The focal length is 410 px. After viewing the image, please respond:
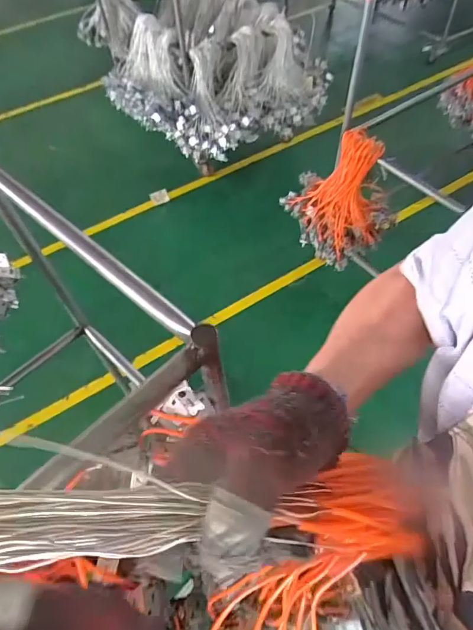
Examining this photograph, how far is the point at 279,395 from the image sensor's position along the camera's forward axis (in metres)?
0.276

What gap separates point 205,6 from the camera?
7.528ft

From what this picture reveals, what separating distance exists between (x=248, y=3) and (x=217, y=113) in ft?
2.507

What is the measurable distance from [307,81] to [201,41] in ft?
1.836

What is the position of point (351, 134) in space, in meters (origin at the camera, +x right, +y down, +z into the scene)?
(0.364, -0.572, 1.303)

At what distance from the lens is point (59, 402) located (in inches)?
56.90

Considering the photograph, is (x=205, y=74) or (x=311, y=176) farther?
(x=205, y=74)

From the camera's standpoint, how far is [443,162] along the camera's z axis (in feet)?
6.309

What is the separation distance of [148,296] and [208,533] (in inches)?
10.26

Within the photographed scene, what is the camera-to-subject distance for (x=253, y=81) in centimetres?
176.2

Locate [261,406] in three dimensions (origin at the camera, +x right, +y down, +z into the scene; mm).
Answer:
(16, 60, 269)

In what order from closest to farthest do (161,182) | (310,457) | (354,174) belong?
(310,457)
(354,174)
(161,182)

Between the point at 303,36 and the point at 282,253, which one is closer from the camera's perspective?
the point at 282,253

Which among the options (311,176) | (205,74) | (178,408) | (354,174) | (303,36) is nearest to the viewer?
(178,408)

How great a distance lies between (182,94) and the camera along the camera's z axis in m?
1.741

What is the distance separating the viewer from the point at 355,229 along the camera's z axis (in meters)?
1.329

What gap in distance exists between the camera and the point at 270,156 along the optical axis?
220.5cm

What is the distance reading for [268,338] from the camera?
1.681 m

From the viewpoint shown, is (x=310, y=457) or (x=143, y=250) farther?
(x=143, y=250)

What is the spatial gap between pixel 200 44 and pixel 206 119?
0.909ft

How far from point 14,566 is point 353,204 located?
1.312 metres

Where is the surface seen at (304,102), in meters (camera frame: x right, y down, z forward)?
(0.294, -0.924, 1.789)

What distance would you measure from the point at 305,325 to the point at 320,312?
0.079 meters
